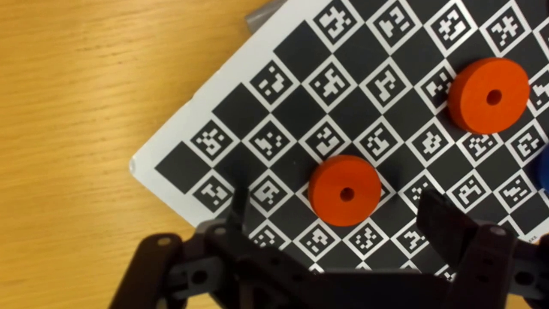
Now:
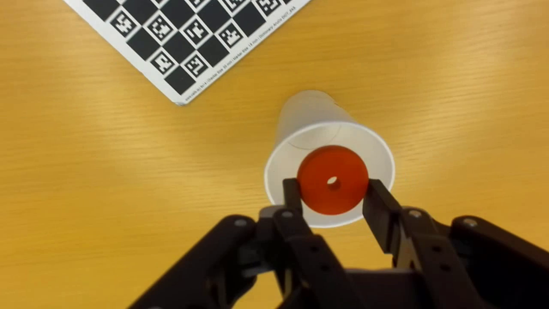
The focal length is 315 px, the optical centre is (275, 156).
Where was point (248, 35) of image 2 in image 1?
hidden
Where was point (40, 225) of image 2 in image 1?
out of view
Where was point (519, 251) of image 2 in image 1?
on the gripper
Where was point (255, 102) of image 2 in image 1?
out of view
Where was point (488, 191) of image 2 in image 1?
out of view
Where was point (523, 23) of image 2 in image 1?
out of view
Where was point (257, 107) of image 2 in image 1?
out of view
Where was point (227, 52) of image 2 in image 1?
hidden
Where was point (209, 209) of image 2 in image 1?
out of view
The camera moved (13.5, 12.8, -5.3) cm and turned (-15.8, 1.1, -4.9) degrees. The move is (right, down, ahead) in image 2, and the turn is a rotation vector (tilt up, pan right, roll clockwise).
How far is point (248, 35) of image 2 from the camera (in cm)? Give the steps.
Same point in image 1: hidden, so can't triangulate
Estimated depth: about 26.2 cm
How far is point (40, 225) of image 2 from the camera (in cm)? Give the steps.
Same point in image 1: out of view, so can't triangulate
Estimated depth: about 36.2 cm
